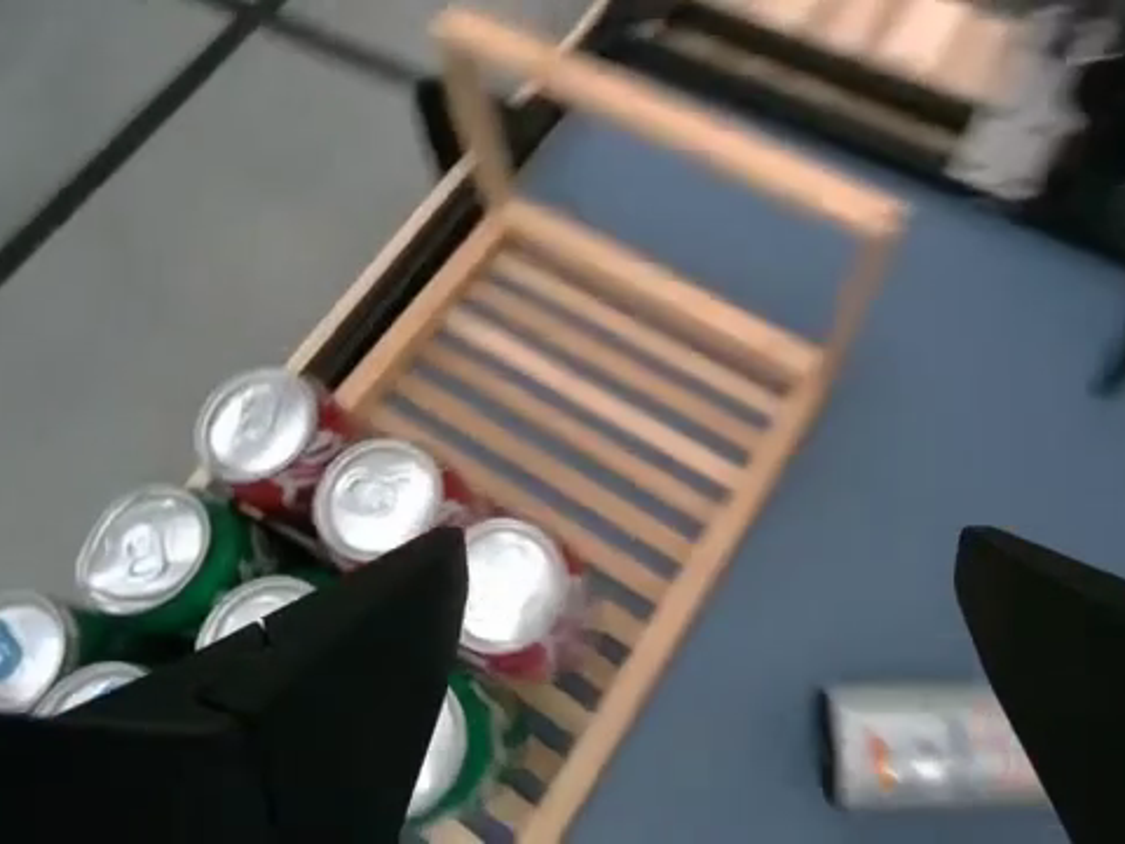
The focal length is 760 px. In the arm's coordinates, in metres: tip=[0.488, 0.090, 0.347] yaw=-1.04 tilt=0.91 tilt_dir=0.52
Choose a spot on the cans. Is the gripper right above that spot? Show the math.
Cans: at (331, 507)
Going straight down, the gripper lands at: (655, 807)
Gap right in the picture ≈ -0.141 m
Gap up in the picture ≈ 0.101 m
Picture right, in the arm's axes = (cos(yaw), sin(yaw)) = (cos(-1.04), sin(-1.04)) = (0.506, -0.862)
Picture up, in the arm's axes = (-sin(yaw), cos(yaw)) = (0.862, 0.506)
Move = gap right × picture right + gap up × picture up = -0.141 × (0.506, -0.862) + 0.101 × (0.862, 0.506) = (0.016, 0.173) m
New position = tip + move = (0.488, 0.090) + (0.016, 0.173) = (0.504, 0.263) m
Distance to move = √(0.016² + 0.173²) = 0.174 m
Lined up (within 0.02 m)? 0.174 ≥ 0.02, so no
